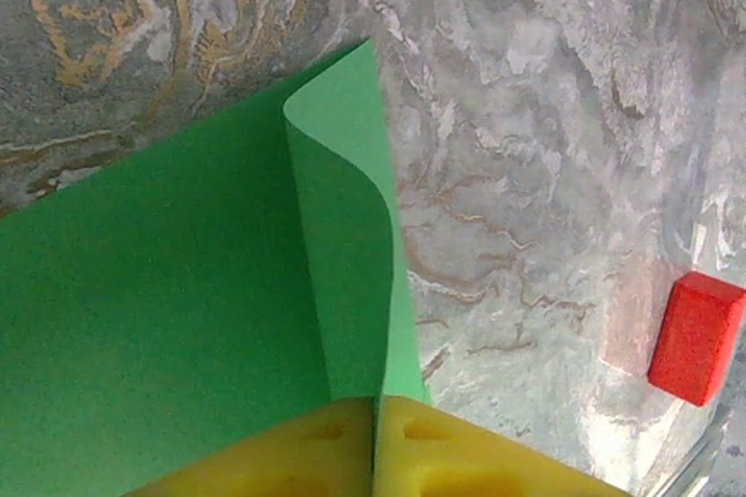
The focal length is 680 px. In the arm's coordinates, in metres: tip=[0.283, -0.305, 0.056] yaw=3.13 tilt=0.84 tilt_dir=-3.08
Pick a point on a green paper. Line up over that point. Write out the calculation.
Green paper: pixel (124, 328)
Going straight down, the gripper lands at: (213, 332)
Offset right in the picture ~ -0.014 m
Offset up in the picture ~ 0.008 m
Picture right, in the arm's axes = (cos(yaw), sin(yaw)) = (cos(3.13), sin(3.13)) = (-1.000, 0.012)
Picture up, in the arm's axes = (-sin(yaw), cos(yaw)) = (-0.012, -1.000)
Move = offset right * picture right + offset up * picture up = -0.014 * (-1.000, 0.012) + 0.008 * (-0.012, -1.000) = (0.014, -0.008) m
Target = tip + move = (0.283, -0.305) + (0.014, -0.008) = (0.297, -0.313) m
Length of the move = sqrt(0.014**2 + (-0.008)**2) = 0.016 m
Lined up already (within 0.02 m)? 0.016 < 0.02, so yes
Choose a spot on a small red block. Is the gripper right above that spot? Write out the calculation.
Small red block: pixel (703, 317)
Going straight down, the gripper lands at: (213, 332)
Offset right in the picture ~ 0.272 m
Offset up in the picture ~ -0.126 m, after correcting for the viewing angle (in raw pixels, the point is above the landing spot)
Picture right, in the arm's axes = (cos(yaw), sin(yaw)) = (cos(3.13), sin(3.13)) = (-1.000, 0.012)
Picture up, in the arm's axes = (-sin(yaw), cos(yaw)) = (-0.012, -1.000)
Move = offset right * picture right + offset up * picture up = 0.272 * (-1.000, 0.012) + (-0.126) * (-0.012, -1.000) = (-0.270, 0.129) m
Target = tip + move = (0.283, -0.305) + (-0.270, 0.129) = (0.013, -0.176) m
Length of the move = sqrt((-0.270)**2 + 0.129**2) = 0.299 m
Lined up (within 0.02 m)? 0.299 >= 0.02, so no
